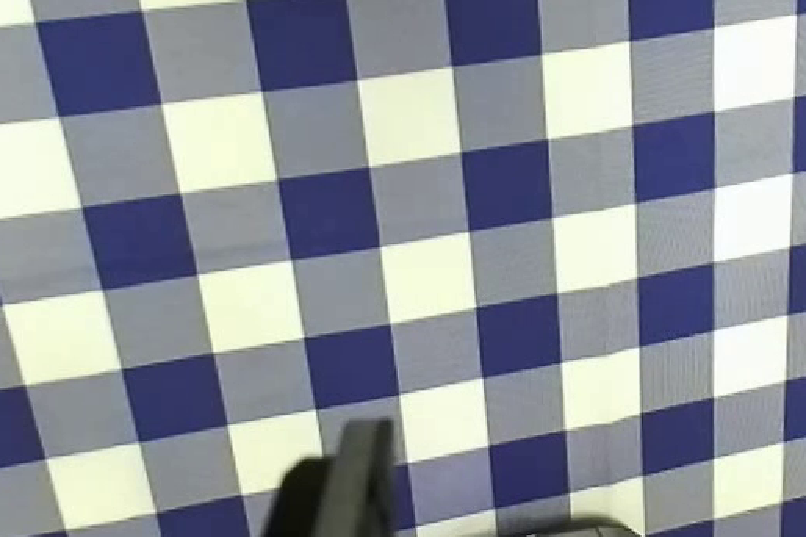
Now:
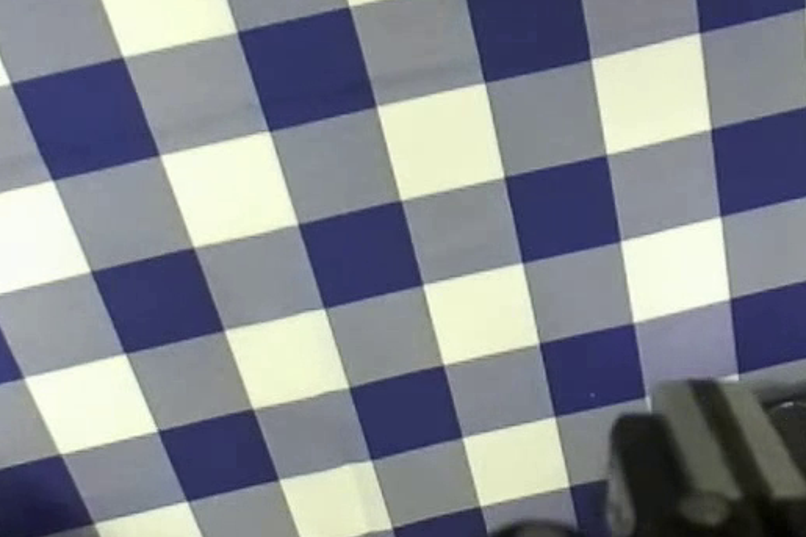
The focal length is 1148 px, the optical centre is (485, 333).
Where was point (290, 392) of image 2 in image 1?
[101, 515]
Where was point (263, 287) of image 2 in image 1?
[85, 421]
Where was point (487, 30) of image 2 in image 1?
[295, 218]
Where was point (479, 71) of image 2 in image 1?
[287, 250]
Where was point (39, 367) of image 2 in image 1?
out of view
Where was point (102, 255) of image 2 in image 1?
out of view
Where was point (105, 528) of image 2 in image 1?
out of view
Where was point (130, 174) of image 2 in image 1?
out of view
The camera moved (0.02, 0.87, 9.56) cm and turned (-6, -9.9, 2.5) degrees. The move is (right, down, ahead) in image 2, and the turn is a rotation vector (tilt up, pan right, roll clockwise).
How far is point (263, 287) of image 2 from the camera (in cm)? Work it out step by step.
Match in image 1: (85, 421)
Lens distortion: small
With the camera's turn undone = (85, 421) rotated by (6, 9.9, -2.5) degrees = (299, 312)
Disparity in x = 299 - 263 = 36 px
Pixels from centre = 299 - 485 = -186 px
Depth = (focal length · move right - pixels from centre · move ahead) / disparity = (1148 · 0.02 - (-186) · 9.56) / 36 = (22.96 - (-1778.16)) / 36 = 1801.12 / 36 = 50.0 cm
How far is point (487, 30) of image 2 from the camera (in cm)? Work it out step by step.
Match in image 1: (295, 218)
Lens distortion: small
With the camera's turn undone = (295, 218) rotated by (6, 9.9, -2.5) degrees = (486, 101)
Disparity in y = 101 - 30 = 71 px
Pixels from centre = 101 - 333 = -232 px
Depth = (focal length · move down - pixels from centre · move ahead) / disparity = (1148 · 0.87 - (-232) · 9.56) / 71 = (998.76 - (-2217.92)) / 71 = 3216.68 / 71 = 45.3 cm
